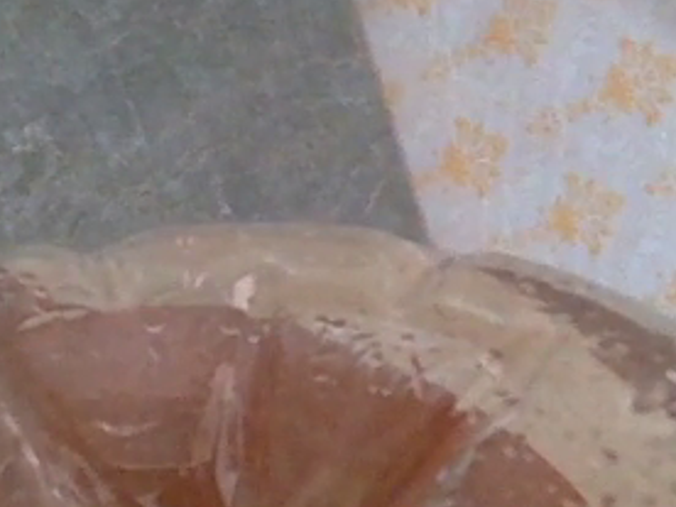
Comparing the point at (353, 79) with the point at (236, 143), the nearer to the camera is the point at (236, 143).
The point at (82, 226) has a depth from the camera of 16.5 inches.
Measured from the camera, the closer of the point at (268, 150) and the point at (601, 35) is the point at (268, 150).
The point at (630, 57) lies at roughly 26.3 inches from the camera.
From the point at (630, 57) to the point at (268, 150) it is 10.3 inches.
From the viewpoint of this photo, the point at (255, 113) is 22.4 inches away.
